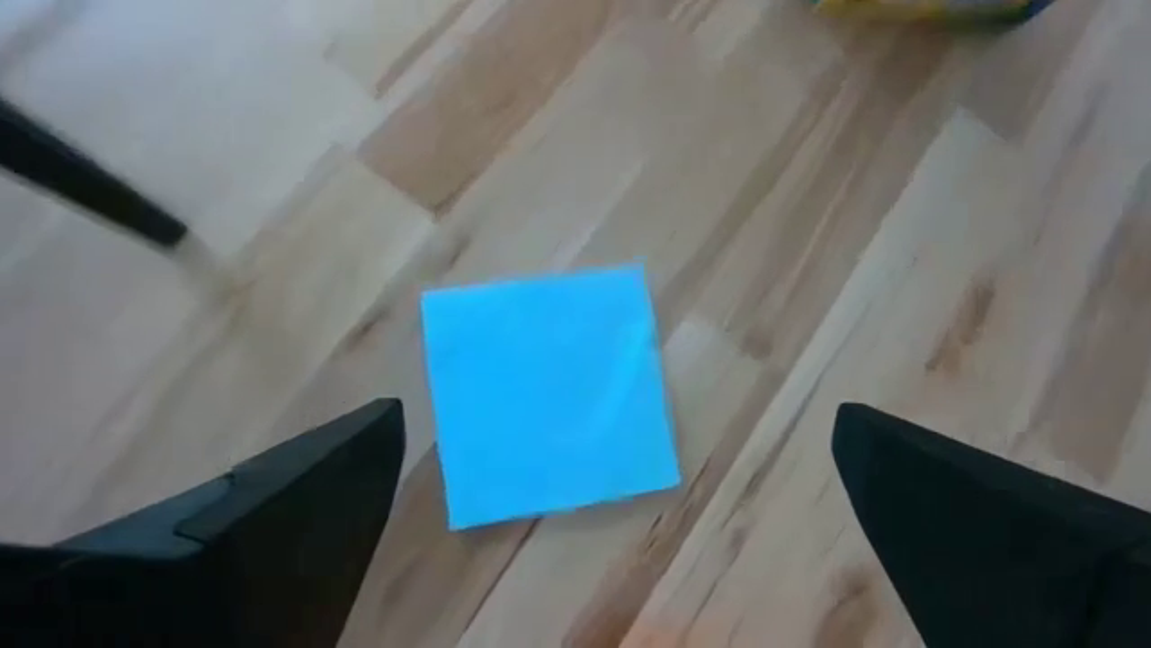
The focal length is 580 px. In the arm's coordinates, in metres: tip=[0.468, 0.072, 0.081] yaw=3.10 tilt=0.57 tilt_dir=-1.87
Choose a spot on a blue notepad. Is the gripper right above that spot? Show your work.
Blue notepad: pixel (547, 393)
Where the gripper would land: (570, 437)
Gap right in the image ≈ -0.008 m
Gap up in the image ≈ 0.015 m
Image right, in the arm's axes = (cos(yaw), sin(yaw)) = (cos(3.10), sin(3.10)) = (-0.999, 0.042)
Image up, in the arm's axes = (-sin(yaw), cos(yaw)) = (-0.042, -0.999)
Move = gap right × image right + gap up × image up = -0.008 × (-0.999, 0.042) + 0.015 × (-0.042, -0.999) = (0.007, -0.015) m
New position = tip + move = (0.468, 0.072) + (0.007, -0.015) = (0.475, 0.057) m
Length of the move = √(0.007² + (-0.015)²) = 0.017 m
Lined up (within 0.02 m)? 0.017 < 0.02, so yes
